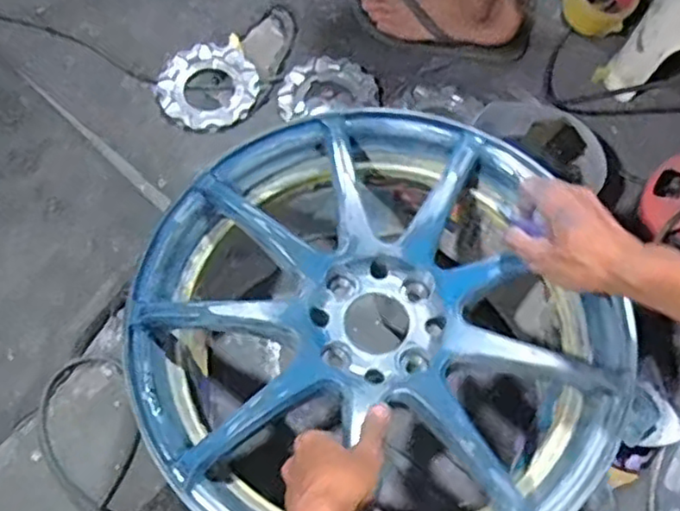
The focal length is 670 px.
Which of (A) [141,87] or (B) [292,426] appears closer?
(B) [292,426]

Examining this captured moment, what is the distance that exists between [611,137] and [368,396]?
1.772 feet

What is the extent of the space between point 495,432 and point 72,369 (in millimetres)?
483

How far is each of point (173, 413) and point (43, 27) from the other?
0.697m

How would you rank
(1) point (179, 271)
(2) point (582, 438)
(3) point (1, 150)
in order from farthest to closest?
(3) point (1, 150) > (1) point (179, 271) > (2) point (582, 438)

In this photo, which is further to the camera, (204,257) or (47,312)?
(47,312)

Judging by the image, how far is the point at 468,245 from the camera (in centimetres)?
77.8

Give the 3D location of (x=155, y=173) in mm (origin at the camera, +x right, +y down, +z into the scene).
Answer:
(-242, -107, 879)

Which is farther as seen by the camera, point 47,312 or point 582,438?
point 47,312

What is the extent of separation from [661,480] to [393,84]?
58.7 centimetres

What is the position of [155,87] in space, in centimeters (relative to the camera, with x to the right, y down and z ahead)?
(-25.4, -23.1, 92.0)

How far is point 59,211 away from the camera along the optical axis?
845 mm

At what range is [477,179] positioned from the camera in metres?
0.681

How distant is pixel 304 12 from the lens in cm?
97.9

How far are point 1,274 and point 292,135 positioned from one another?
420mm

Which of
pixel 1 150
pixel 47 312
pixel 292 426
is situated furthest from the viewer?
pixel 1 150

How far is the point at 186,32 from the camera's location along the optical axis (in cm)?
97.5

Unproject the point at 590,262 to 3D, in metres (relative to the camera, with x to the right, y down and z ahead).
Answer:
(0.190, 0.006, 0.507)

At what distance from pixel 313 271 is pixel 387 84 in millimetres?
414

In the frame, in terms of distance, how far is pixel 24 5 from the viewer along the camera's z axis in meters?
0.997

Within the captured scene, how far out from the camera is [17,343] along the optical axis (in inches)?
30.66

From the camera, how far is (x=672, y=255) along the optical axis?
47.3 cm

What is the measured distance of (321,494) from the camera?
1.366 ft
